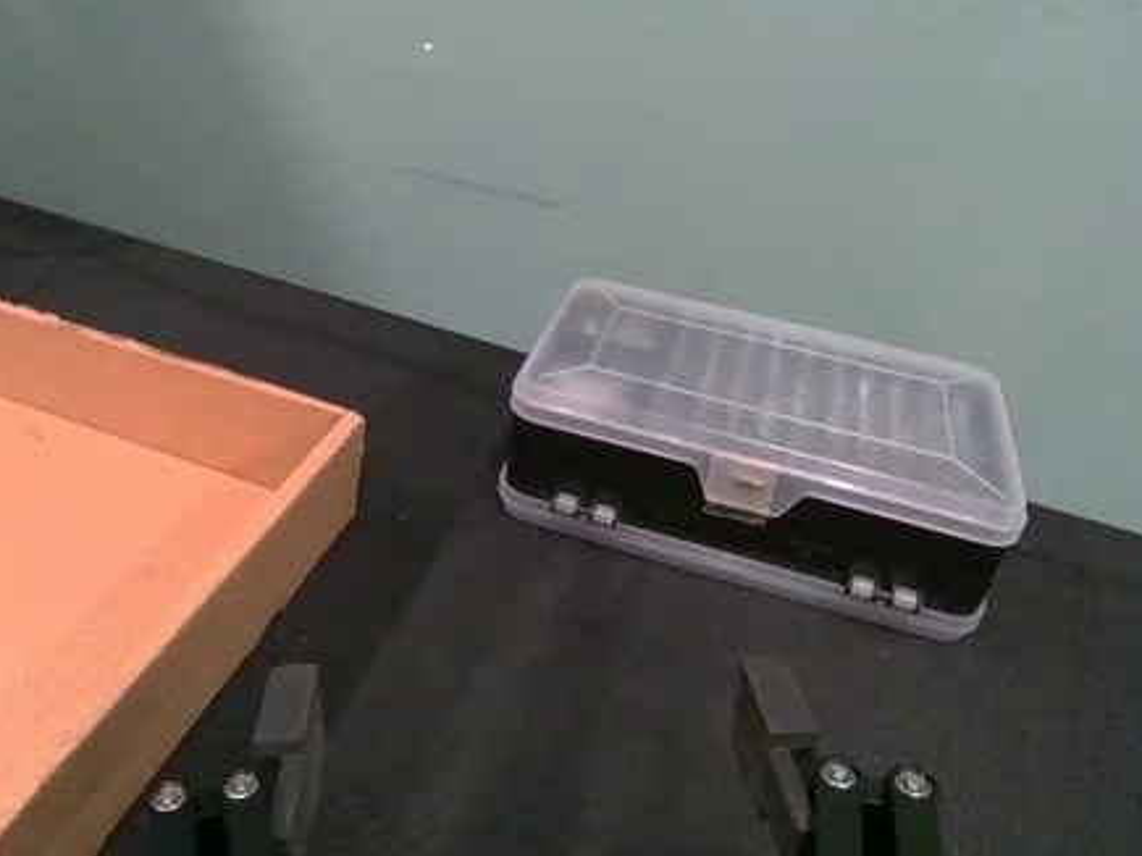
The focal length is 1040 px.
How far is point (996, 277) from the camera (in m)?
0.61
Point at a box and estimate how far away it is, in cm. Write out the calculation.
Pixel: (807, 463)
Opposite edges: (515, 382), (1021, 521)
Size in the image = sqrt((1021 - 515)^2 + (521 - 382)^2) = 525 px
Physical size ≈ 15.2 cm
Distance from the camera = focal length * physical size / size in the image = 1040 * 15.2 / 525 = 30.1 cm
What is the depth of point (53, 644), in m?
0.28
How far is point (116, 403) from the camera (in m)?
0.36
